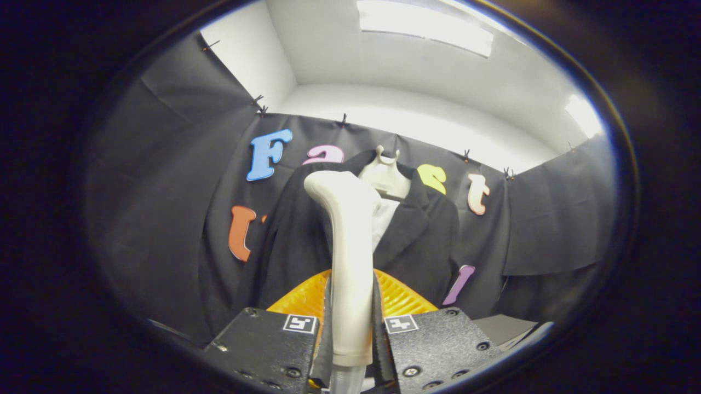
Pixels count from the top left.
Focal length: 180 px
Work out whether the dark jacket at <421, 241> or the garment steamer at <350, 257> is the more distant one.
dark jacket
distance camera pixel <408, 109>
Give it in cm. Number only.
144.7
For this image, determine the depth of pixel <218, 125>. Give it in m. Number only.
0.611
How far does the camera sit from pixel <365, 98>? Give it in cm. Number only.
156.1
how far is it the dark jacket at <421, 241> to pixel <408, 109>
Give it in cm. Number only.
164.1
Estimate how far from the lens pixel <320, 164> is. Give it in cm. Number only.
38.8
